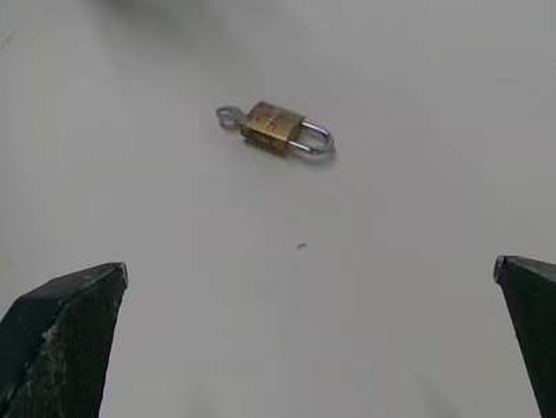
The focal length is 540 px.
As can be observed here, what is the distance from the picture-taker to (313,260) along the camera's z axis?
0.214 m

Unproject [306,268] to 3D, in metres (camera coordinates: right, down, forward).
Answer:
(0.011, 0.023, 0.211)

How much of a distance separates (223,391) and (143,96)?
153 mm

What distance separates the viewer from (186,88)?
26.9 cm

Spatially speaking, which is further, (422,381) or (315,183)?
(315,183)

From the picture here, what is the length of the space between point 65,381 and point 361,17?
285mm

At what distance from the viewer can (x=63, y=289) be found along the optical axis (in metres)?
0.079

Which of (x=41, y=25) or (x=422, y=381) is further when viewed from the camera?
(x=41, y=25)

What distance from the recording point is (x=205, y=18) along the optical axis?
0.305 m

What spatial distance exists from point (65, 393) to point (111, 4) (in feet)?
0.932

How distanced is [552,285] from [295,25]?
250 millimetres

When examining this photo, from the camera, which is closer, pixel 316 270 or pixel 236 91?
pixel 316 270

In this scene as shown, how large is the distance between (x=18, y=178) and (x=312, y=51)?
0.524 feet

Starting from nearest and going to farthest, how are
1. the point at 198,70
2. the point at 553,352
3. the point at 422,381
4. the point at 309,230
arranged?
the point at 553,352 < the point at 422,381 < the point at 309,230 < the point at 198,70

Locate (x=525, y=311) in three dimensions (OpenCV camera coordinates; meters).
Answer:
(0.042, 0.018, 0.093)

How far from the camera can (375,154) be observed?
0.248 metres

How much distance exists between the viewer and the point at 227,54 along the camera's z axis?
0.286 metres

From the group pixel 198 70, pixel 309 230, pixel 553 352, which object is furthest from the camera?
pixel 198 70

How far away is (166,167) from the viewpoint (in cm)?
23.9

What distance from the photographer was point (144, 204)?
8.94 inches

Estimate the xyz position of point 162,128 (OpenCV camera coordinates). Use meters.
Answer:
(-0.054, -0.037, 0.252)

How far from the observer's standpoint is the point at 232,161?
0.794ft

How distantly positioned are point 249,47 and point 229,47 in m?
0.010
